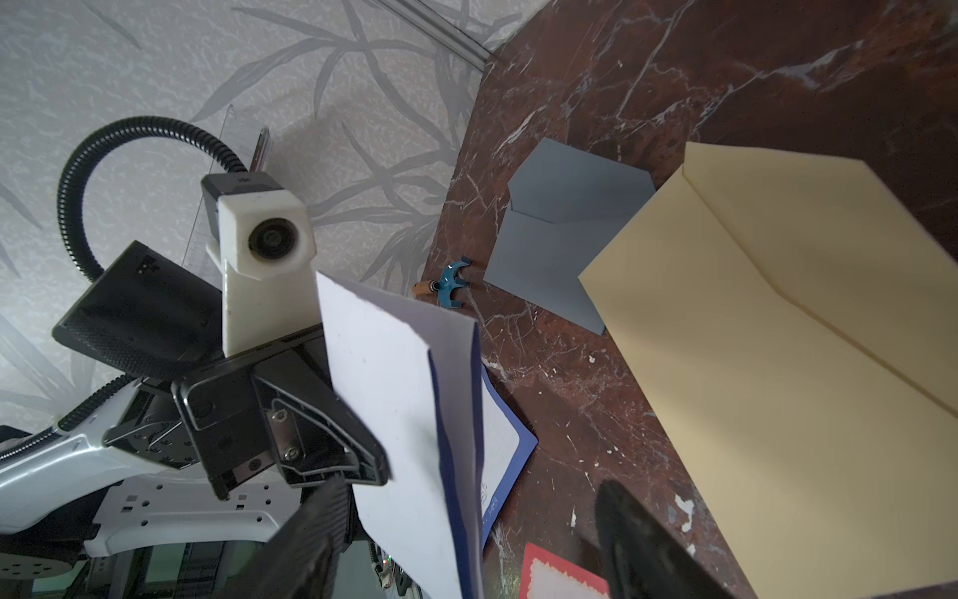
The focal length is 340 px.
gripper tip distance to the paper at pixel (414, 516) = 36 millimeters
Up/down (gripper camera) from the gripper's centerline to the grey envelope at pixel (580, 194) = up
left or right from the fingertips to the grey envelope at pixel (580, 194) = right
